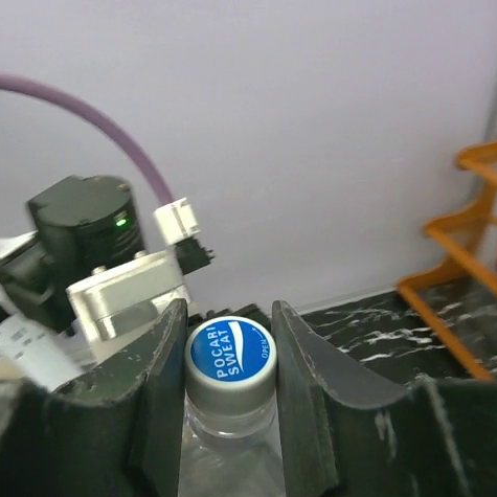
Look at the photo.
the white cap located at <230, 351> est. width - 2.6 centimetres
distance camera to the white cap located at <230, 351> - 12.4 centimetres
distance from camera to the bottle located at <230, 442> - 13.1 centimetres
